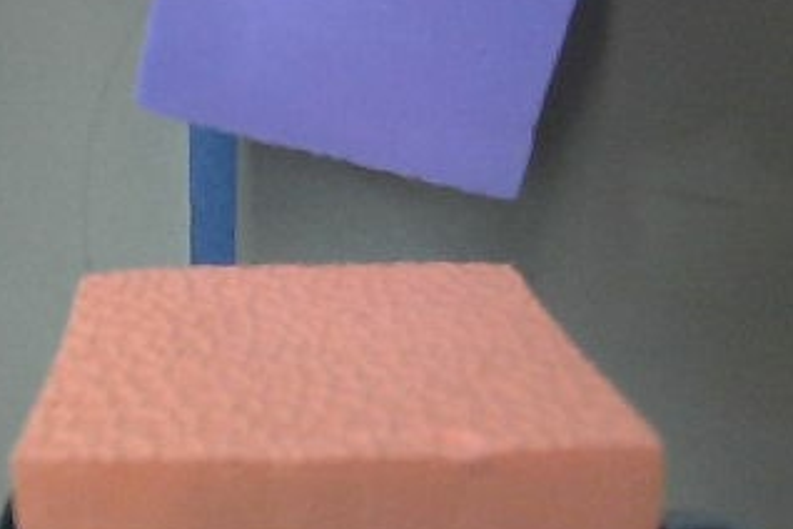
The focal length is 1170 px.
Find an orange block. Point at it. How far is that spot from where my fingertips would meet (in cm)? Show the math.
Where the fingertips would meet: pixel (311, 444), depth ≈ 15.9 cm
Orange block: pixel (337, 507), depth ≈ 10.4 cm
Ahead = object depth - fingertip depth = 10.4 - 15.9 = -5.5 cm
Right of the fingertips ≈ -0.2 cm
Down from the fingertips ≈ -0.8 cm
Total distance = sqrt(ahead^2 + right^2 + down^2) = sqrt((-5.5)^2 + (-0.2)^2 + (-0.8)^2) = 5.6 cm
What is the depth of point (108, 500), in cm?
10.4
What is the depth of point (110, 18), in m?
0.242
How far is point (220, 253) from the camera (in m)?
0.254
